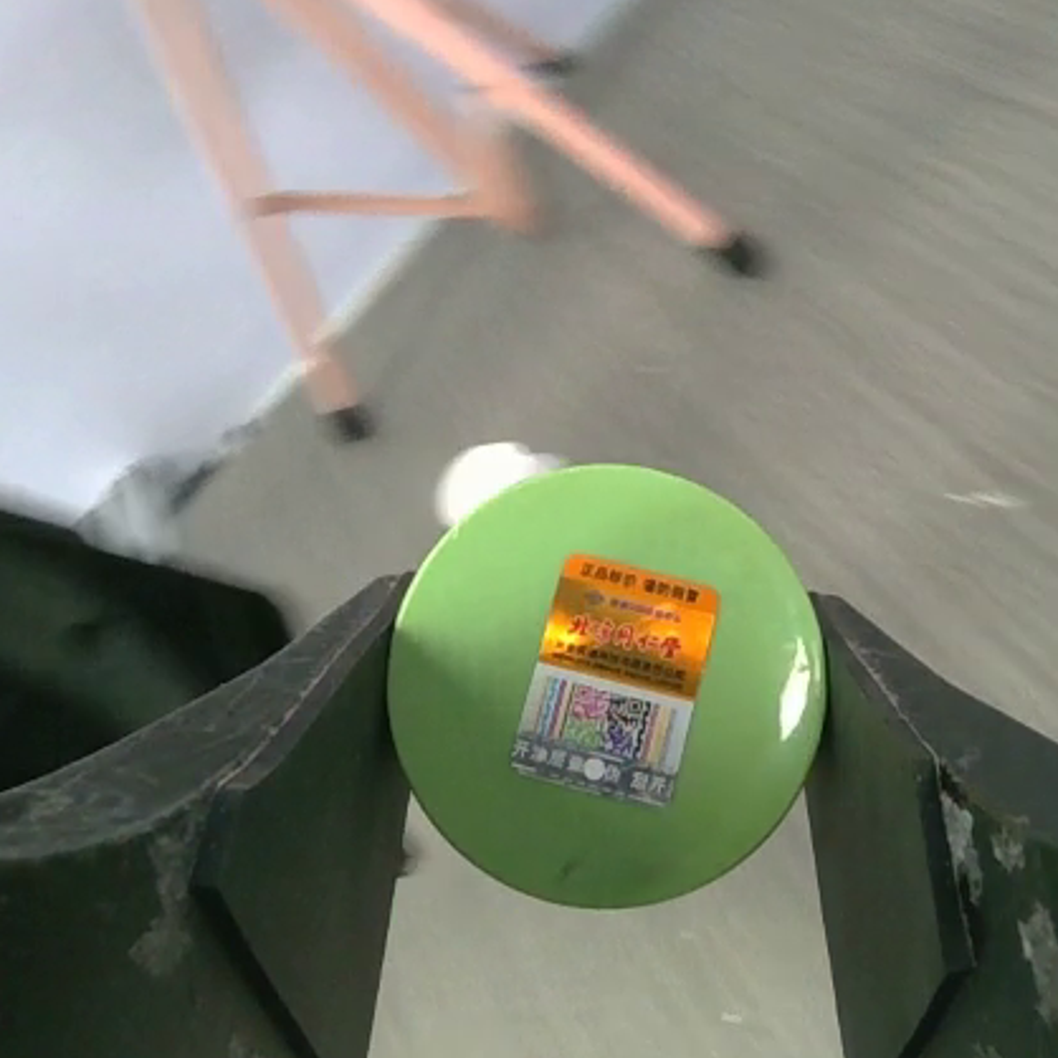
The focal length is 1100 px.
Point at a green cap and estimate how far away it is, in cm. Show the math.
Pixel: (608, 634)
Edges: (606, 466), (606, 907)
Size in pixels = 907 - 466 = 441 px
Physical size ≈ 4.8 cm
Distance from the camera = focal length * physical size / size in pixels = 1100 * 4.8 / 441 = 12.0 cm
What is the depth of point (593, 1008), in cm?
42.7
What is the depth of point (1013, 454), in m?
0.418
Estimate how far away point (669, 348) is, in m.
0.546
